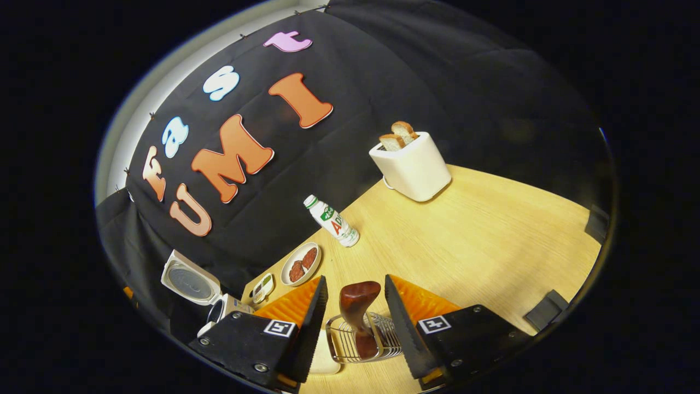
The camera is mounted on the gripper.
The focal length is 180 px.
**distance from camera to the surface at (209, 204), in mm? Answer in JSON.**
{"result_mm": 656}

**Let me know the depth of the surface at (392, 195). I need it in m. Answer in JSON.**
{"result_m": 0.55}

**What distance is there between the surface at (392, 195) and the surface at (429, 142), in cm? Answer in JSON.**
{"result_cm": 26}

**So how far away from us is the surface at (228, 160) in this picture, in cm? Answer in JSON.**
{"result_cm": 61}

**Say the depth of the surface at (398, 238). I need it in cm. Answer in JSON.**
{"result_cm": 38}

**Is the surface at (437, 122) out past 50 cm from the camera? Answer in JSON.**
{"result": true}

